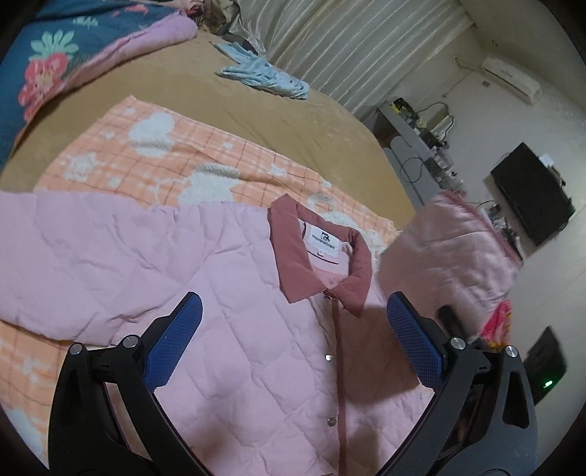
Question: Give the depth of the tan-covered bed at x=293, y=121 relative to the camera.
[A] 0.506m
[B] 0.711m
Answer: [B] 0.711m

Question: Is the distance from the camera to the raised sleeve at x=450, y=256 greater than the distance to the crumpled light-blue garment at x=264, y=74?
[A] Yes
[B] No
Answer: [B] No

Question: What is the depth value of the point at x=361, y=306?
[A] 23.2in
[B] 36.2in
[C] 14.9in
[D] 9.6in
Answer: [C] 14.9in

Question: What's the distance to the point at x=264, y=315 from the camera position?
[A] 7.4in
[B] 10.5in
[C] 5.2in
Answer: [B] 10.5in

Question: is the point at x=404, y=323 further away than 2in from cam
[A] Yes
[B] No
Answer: [A] Yes

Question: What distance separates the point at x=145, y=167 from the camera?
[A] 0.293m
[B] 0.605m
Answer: [A] 0.293m

